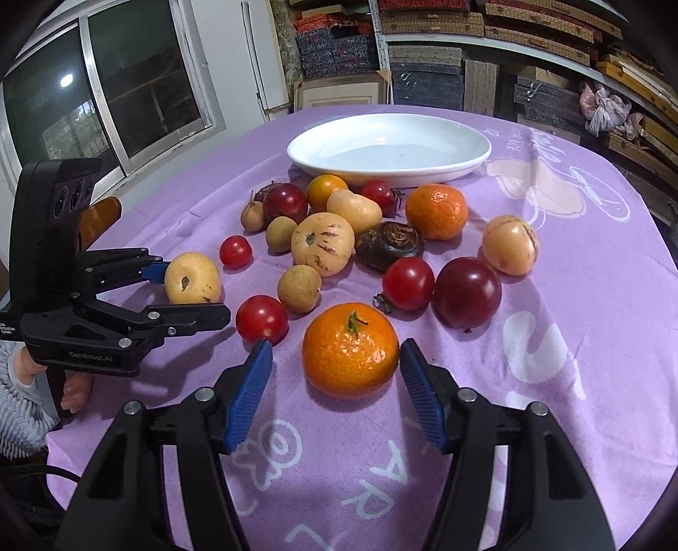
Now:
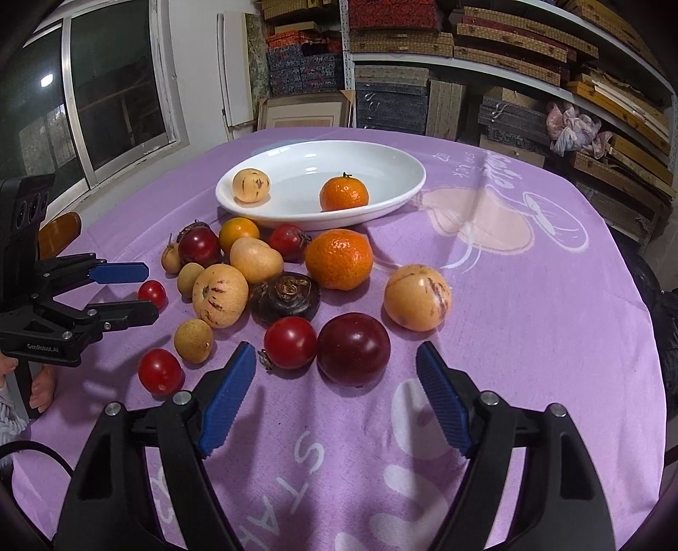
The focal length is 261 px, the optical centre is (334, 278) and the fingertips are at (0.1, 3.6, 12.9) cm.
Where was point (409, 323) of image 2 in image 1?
[509, 266]
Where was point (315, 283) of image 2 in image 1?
[418, 231]
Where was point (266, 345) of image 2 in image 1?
[386, 287]
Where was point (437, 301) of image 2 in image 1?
[531, 245]
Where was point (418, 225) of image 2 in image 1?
[490, 188]
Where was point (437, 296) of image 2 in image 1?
[531, 241]
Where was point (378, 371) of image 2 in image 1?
[494, 307]
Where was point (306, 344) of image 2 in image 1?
[425, 283]
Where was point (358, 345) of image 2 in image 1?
[480, 281]
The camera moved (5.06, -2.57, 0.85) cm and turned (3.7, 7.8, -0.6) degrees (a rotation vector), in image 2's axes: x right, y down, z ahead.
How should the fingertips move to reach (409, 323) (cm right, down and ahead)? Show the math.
Match in image 1: (509, 266)
Lens distortion: too large to triangulate
Estimated depth ≈ 15.7 cm
Right of the camera ≈ 4.7 cm
Down from the camera ≈ 2.8 cm
From the fingertips = (right, down, depth) − fingertips = (4.7, 2.8, 15.7) − (0.1, 3.6, 12.9) = (4.6, -0.8, 2.8) cm
Is that point where the fingertips would close? no
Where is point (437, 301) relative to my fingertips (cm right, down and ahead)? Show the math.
Match in image 1: (531, 245)
Lens distortion: too large to triangulate
Estimated depth ≈ 14.9 cm
Right of the camera ≈ 6.2 cm
Down from the camera ≈ 1.4 cm
From the fingertips = (right, down, depth) − fingertips = (6.2, 1.4, 14.9) − (0.1, 3.6, 12.9) = (6.1, -2.2, 2.0) cm
Is that point where the fingertips would close? no
